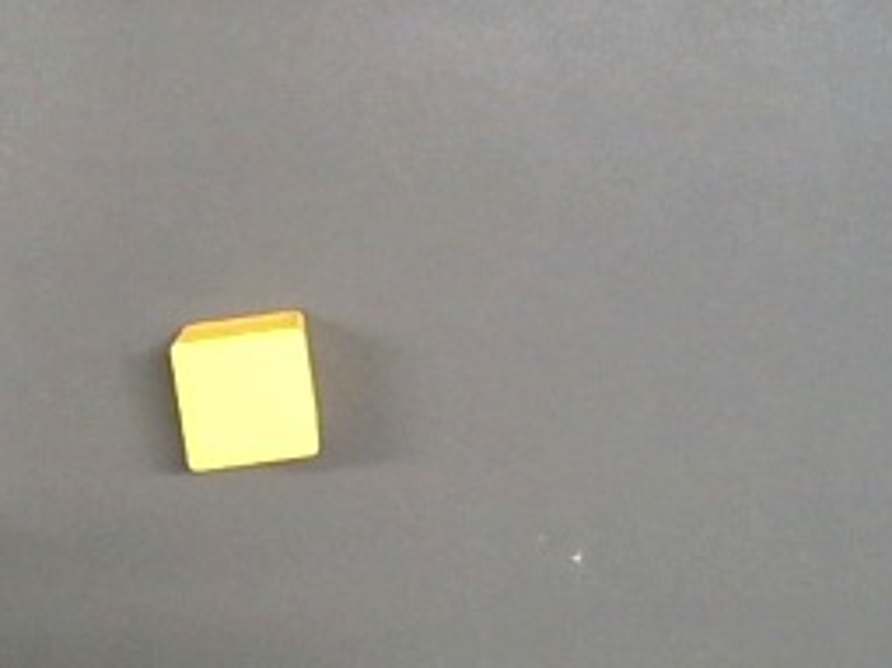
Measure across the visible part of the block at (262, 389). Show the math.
Physical span ~ 5.6 cm
Endpoints: (172, 401), (318, 383)
Span in pixels = sqrt((318 - 172)**2 + (401 - 383)**2) = 147 px
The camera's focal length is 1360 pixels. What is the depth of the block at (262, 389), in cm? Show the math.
Depth = focal length * physical span / span in pixels = 1360 * 5.6 / 147 = 51.8 cm
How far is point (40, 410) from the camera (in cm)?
56.8
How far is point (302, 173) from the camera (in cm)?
55.4
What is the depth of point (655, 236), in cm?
55.3
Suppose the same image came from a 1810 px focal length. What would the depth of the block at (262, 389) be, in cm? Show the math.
Depth = focal length * physical span / span in pixels = 1810 * 5.6 / 147 = 69.0 cm
